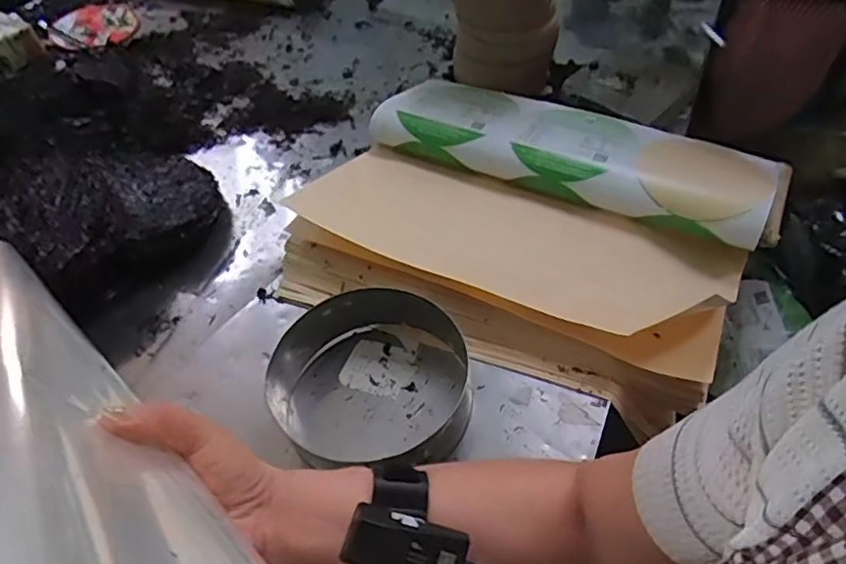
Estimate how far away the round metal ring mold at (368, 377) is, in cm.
58.4
